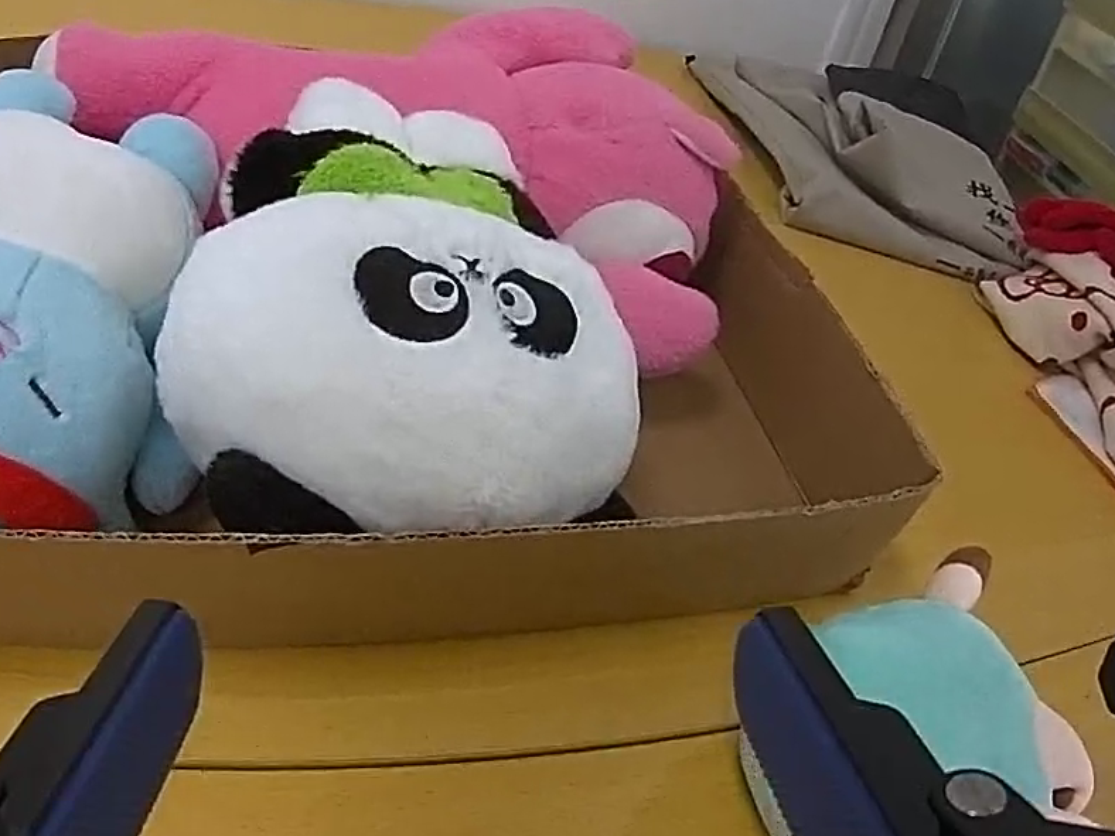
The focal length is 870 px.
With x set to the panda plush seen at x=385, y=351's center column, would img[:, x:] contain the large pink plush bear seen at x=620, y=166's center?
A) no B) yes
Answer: B
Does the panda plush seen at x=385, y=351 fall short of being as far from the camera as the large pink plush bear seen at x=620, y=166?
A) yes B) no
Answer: A
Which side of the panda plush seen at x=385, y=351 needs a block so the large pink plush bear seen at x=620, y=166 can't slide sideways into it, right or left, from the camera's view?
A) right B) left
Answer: A
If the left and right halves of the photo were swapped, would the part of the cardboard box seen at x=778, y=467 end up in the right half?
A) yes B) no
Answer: B
